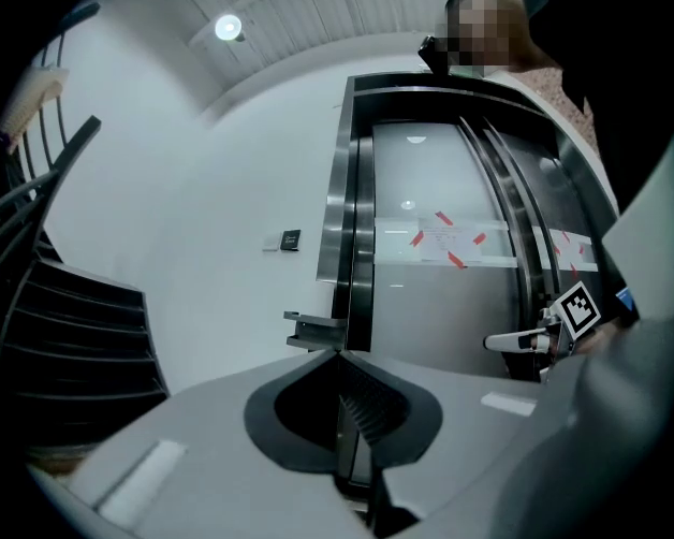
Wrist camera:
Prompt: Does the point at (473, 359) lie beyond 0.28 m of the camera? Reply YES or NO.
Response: YES

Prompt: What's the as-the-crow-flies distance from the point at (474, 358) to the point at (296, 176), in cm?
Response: 119.0 cm

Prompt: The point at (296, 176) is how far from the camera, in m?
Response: 0.772 m

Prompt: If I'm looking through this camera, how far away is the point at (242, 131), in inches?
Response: 52.6 in

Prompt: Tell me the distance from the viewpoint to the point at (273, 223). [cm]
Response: 71.9 cm

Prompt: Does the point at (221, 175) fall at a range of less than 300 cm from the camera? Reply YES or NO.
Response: YES

